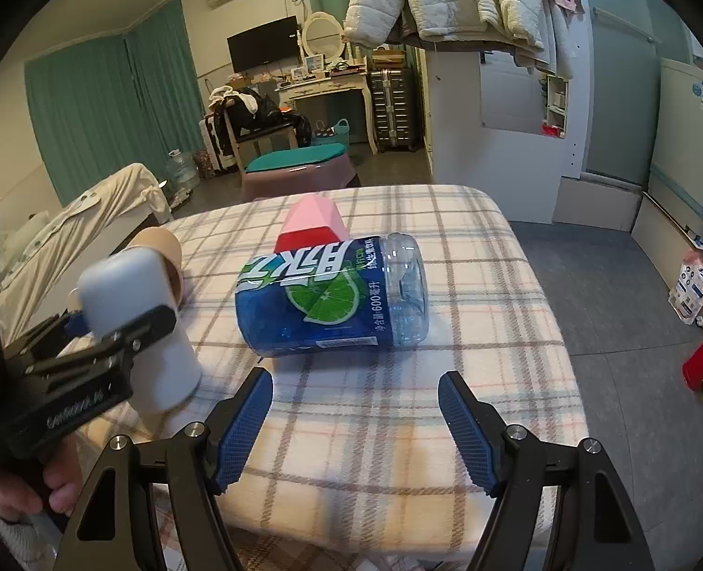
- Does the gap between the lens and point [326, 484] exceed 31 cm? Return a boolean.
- False
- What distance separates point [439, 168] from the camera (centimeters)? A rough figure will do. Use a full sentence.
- From the lens, point [439, 168] is about 109 cm away.
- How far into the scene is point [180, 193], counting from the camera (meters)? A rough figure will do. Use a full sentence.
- Along the camera's viewing axis, point [180, 193] is 2.22 m out.
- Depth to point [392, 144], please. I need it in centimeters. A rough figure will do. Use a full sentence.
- Point [392, 144] is at a depth of 208 cm.
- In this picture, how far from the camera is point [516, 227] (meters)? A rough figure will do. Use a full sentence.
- The depth of point [516, 227] is 1.15 m.
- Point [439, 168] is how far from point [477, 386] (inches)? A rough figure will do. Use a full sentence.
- As the crow flies, point [477, 386] to point [439, 168] is 44 in.
